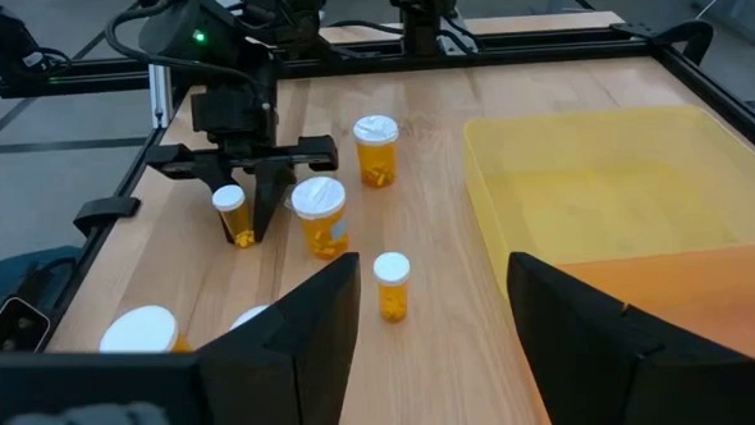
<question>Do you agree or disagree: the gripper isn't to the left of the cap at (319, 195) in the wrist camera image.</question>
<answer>Agree</answer>
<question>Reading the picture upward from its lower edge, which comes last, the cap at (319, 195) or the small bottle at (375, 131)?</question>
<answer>The small bottle</answer>
